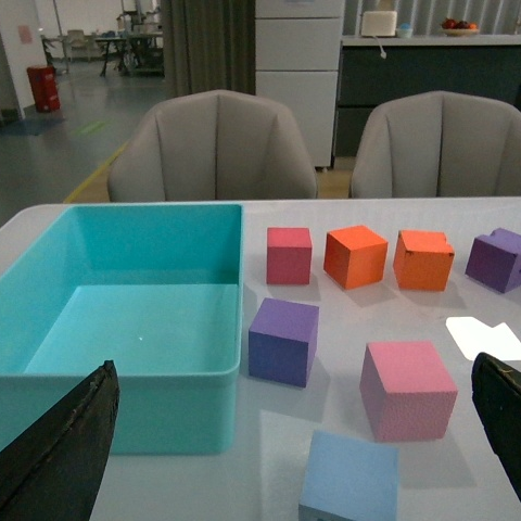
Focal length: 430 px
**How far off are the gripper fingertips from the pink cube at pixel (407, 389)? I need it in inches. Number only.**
11.2

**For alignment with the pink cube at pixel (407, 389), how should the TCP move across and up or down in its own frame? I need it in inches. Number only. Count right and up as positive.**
[4.8, -7.4]

